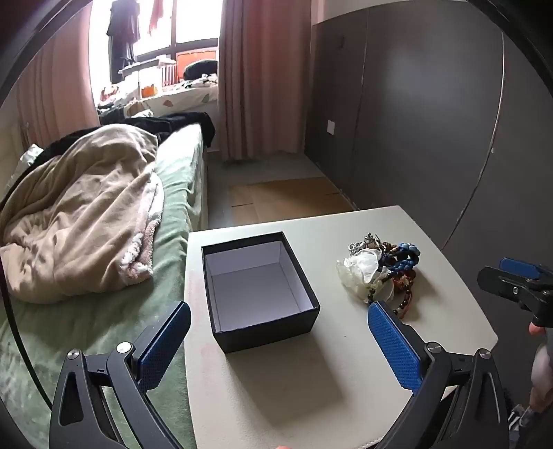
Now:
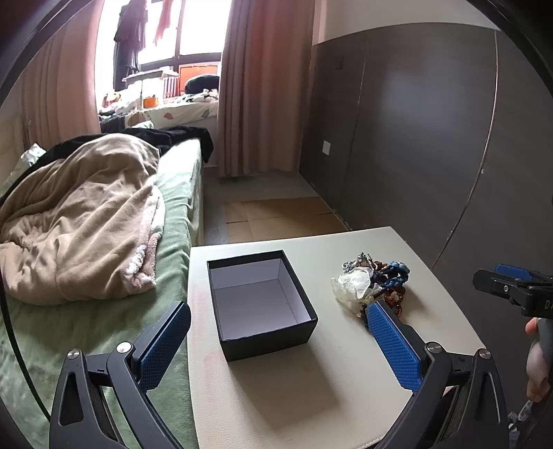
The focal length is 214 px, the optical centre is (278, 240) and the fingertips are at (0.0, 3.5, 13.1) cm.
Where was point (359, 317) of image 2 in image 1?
[367, 303]
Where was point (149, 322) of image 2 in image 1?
[146, 313]
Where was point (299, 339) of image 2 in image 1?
[301, 328]
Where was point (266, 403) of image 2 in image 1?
[266, 397]
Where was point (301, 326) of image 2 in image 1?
[303, 315]
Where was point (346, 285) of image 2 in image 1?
[352, 269]
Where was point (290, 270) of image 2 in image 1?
[291, 254]
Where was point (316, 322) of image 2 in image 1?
[318, 311]
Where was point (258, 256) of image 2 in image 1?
[257, 239]
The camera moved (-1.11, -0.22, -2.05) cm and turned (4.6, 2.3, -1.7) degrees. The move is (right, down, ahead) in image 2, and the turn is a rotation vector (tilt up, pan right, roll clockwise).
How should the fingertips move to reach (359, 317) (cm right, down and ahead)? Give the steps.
Match in image 1: (367, 303)
Lens distortion: too large to triangulate
Estimated depth ≈ 27.0 cm
Right of the camera ≈ 11.4 cm
Down from the camera ≈ 10.8 cm
Offset = (right, down, depth) - fingertips = (11.4, 10.8, 27.0) - (0.0, 3.5, 13.1) = (11.4, 7.3, 13.9) cm
Between the fingers? no
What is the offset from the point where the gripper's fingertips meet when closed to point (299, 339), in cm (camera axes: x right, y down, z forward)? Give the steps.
Match in image 1: (301, 328)
Lens distortion: too large to triangulate
Estimated depth ≈ 22.5 cm
Right of the camera ≈ 2.5 cm
Down from the camera ≈ 11.3 cm
Offset = (right, down, depth) - fingertips = (2.5, 11.3, 22.5) - (0.0, 3.5, 13.1) = (2.5, 7.8, 9.4) cm
Between the fingers? no
